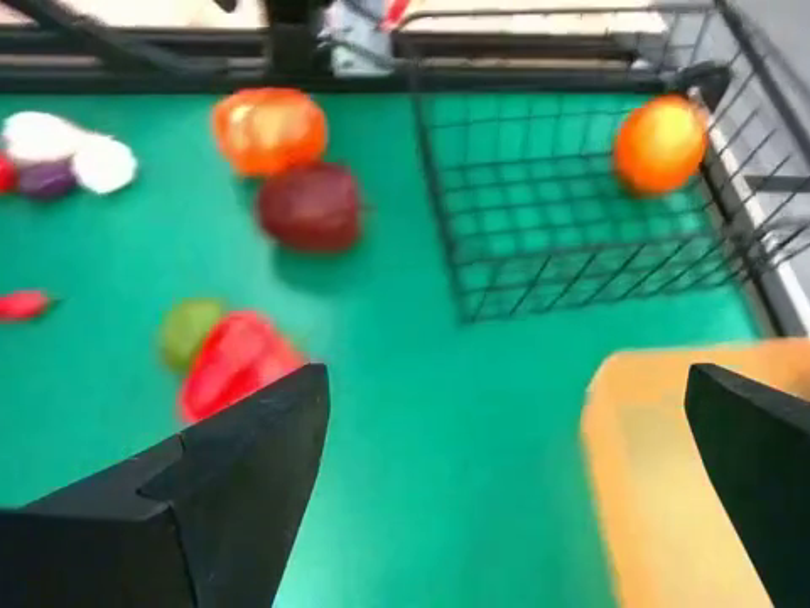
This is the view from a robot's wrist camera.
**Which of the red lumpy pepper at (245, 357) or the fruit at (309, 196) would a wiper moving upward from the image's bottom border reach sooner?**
The red lumpy pepper.

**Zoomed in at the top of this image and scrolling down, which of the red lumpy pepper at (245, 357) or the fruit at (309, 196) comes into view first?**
The fruit.

